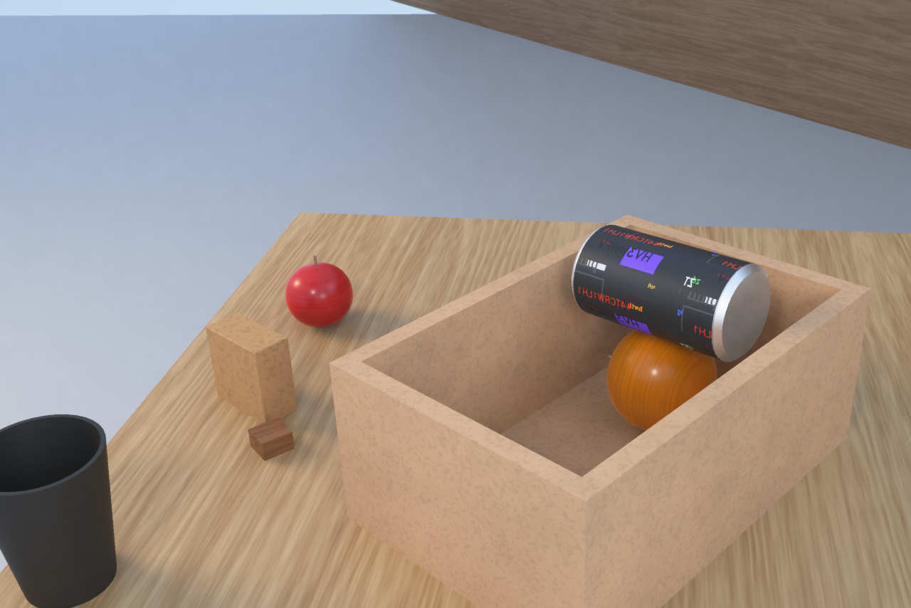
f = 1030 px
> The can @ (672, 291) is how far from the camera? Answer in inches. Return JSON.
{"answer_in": 26.2}
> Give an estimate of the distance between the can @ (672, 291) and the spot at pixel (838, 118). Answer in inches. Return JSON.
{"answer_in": 113.9}
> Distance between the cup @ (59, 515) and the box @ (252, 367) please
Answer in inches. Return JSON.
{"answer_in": 8.3}
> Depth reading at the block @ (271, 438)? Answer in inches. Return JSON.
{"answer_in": 29.3}
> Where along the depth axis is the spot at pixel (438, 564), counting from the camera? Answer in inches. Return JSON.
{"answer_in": 24.5}
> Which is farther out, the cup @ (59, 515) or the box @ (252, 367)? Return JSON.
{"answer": "box"}
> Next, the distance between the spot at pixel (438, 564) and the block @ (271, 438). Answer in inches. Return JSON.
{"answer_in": 7.2}
